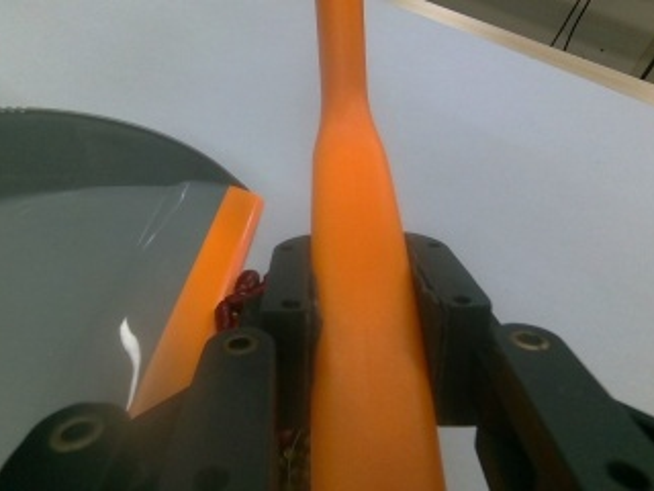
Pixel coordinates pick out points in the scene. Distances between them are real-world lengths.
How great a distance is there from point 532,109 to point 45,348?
0.981 feet

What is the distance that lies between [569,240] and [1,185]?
0.840 feet

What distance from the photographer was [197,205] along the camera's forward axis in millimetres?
196

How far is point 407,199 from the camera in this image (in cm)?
21.5

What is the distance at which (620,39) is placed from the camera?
117.8 centimetres

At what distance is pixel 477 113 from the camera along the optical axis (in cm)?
28.1

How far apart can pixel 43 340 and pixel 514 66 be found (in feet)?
1.130

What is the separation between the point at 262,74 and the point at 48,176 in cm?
14.6

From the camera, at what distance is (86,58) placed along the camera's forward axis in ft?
0.896

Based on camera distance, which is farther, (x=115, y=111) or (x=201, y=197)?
(x=115, y=111)

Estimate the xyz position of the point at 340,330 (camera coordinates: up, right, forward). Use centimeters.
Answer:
(-1.6, 0.2, 8.4)

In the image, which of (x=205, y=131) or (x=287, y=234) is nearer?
(x=287, y=234)

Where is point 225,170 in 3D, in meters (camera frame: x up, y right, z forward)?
(0.036, -0.049, 0.214)

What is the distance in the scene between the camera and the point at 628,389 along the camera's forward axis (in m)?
0.159

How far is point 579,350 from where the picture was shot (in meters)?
0.168

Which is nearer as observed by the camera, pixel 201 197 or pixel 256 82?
pixel 201 197

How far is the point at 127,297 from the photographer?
0.159 metres

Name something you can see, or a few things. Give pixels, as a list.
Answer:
- lip (201, 293)
